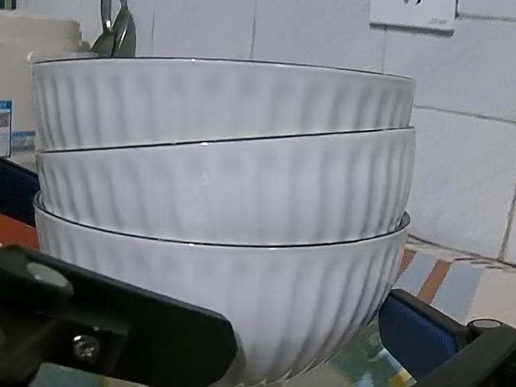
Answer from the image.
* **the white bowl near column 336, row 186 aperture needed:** 0.8 in.
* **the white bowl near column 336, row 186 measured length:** 3.4 in.
